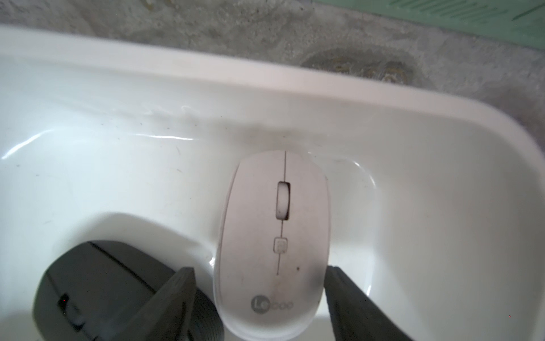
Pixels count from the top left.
Q1. how far is the white mouse at pixel [273, 249] off the gripper centerline, left or right? Give it in millimeters.
A1. Right 5 mm

Q2. Can you tell how far the white mouse at pixel [273, 249] is from the camera?
[A] 56 mm
[B] 83 mm
A2. B

